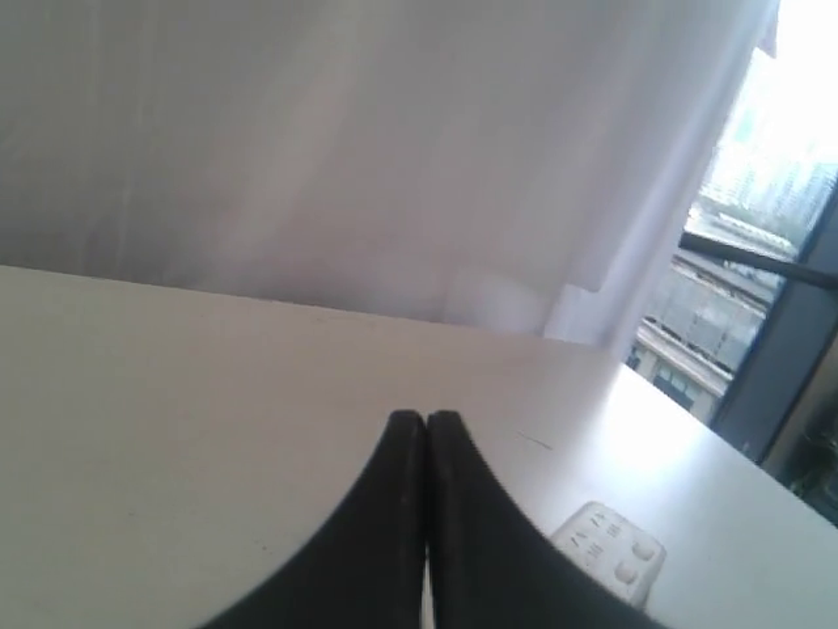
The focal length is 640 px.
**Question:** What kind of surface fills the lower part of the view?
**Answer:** A plain, pale tabletop

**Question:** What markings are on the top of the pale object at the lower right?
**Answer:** Round shapes with small dark holes

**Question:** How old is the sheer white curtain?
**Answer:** Can't tell from the photo

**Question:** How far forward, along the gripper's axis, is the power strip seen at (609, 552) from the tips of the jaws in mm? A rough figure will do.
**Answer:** 250 mm.

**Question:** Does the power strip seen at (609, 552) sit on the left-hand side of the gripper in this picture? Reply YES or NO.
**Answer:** NO.

